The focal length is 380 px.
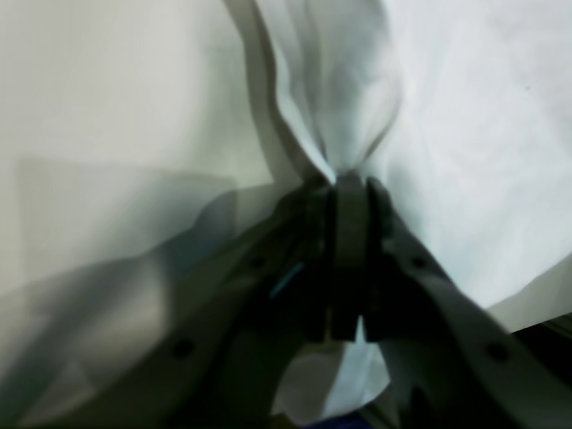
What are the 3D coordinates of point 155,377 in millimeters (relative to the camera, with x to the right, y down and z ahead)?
(-19, 25, 61)

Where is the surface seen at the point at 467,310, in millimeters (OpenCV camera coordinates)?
(34, 18, 66)

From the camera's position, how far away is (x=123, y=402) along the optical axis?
57mm

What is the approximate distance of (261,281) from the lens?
0.081 m

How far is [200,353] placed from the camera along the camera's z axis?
0.065 metres

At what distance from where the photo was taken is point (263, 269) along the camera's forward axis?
85 millimetres

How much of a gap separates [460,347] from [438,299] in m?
0.011

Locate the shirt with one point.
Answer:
(523, 108)

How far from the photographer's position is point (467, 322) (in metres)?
0.064

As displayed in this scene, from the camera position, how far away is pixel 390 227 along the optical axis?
0.307 feet

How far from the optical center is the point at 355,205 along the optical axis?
102mm

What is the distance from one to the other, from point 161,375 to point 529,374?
0.057m

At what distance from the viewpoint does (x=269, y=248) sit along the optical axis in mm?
92
